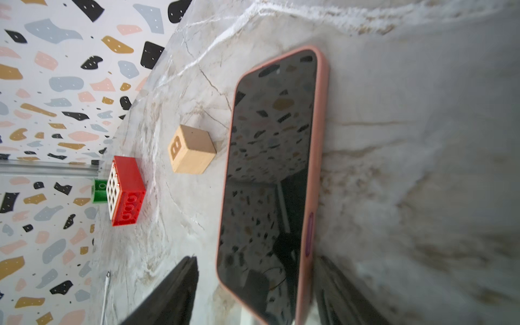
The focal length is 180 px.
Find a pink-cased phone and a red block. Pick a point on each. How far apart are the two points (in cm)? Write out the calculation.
Pink-cased phone: pixel (304, 298), depth ≈ 9.5 cm
Red block: pixel (125, 186), depth ≈ 27.0 cm
Gap in the image plane ≈ 22.1 cm
Depth gap = 27.0 - 9.5 = 17.5 cm
Distance = sqrt(gap in the image plane^2 + depth gap^2) = sqrt(22.1^2 + 17.5^2) = 28.2 cm
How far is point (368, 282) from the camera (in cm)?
8.3
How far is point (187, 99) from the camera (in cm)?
22.1
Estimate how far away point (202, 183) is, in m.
0.181
